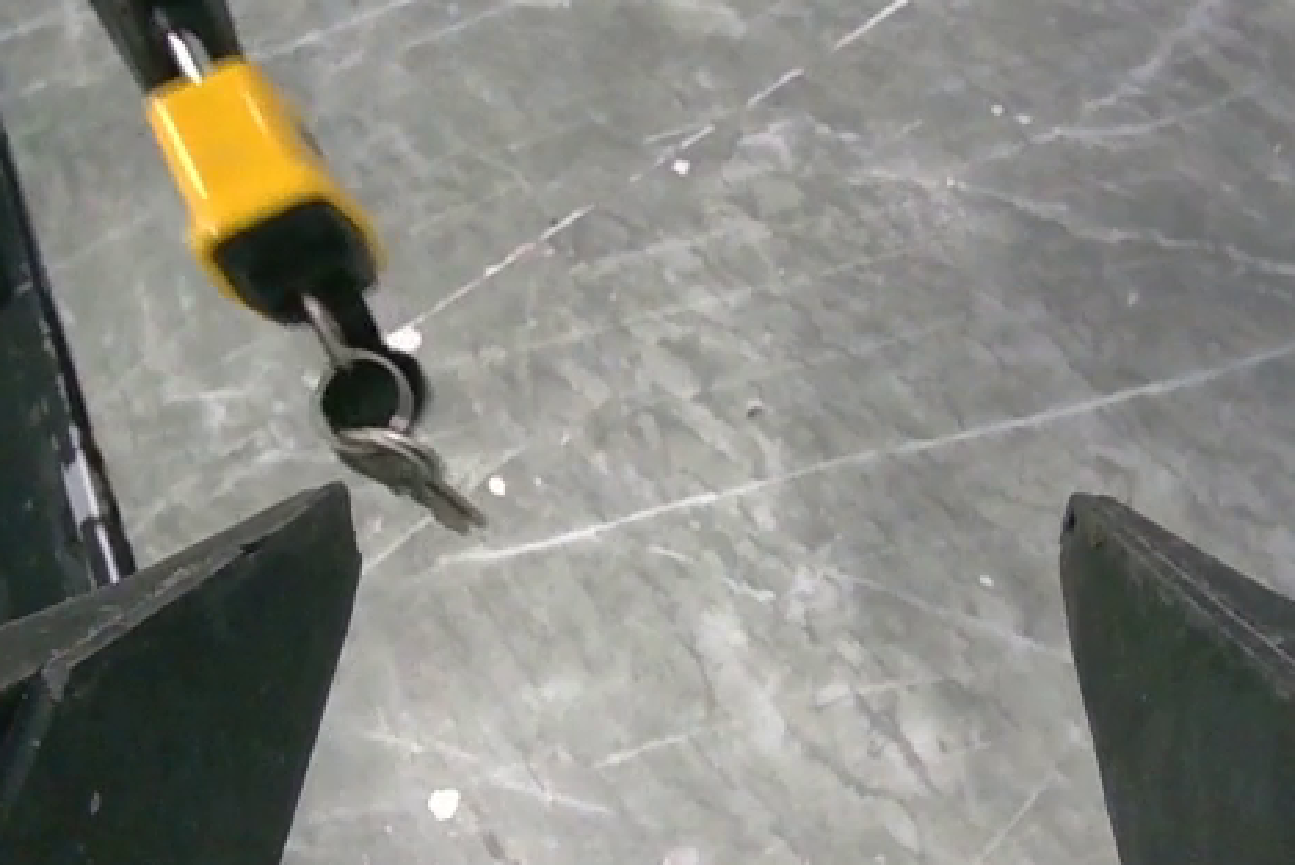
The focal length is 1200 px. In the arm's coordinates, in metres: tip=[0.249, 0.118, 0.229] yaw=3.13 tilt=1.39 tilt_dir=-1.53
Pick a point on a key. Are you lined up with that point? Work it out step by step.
Key: pixel (379, 451)
Spot straight below the gripper: (937, 816)
Gap right in the image ≈ -0.085 m
Gap up in the image ≈ 0.044 m
Image right, in the arm's axes = (cos(yaw), sin(yaw)) = (cos(3.13), sin(3.13)) = (-1.000, 0.012)
Image up, in the arm's axes = (-sin(yaw), cos(yaw)) = (-0.012, -1.000)
Move = gap right × image right + gap up × image up = -0.085 × (-1.000, 0.012) + 0.044 × (-0.012, -1.000) = (0.084, -0.045) m
New position = tip + move = (0.249, 0.118) + (0.084, -0.045) = (0.333, 0.073) m
Length of the move = √(0.084² + (-0.045)²) = 0.095 m
Lined up (within 0.02 m)? 0.095 ≥ 0.02, so no
